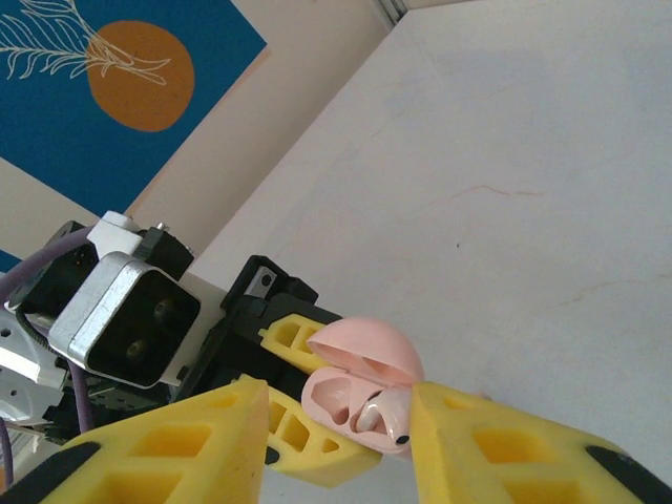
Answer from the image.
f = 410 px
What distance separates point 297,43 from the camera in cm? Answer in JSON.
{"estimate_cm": 74.7}
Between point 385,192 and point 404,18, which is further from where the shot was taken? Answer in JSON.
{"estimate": "point 404,18"}
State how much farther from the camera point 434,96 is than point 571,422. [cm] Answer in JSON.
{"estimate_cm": 28.9}
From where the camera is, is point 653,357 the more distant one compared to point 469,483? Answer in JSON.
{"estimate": true}
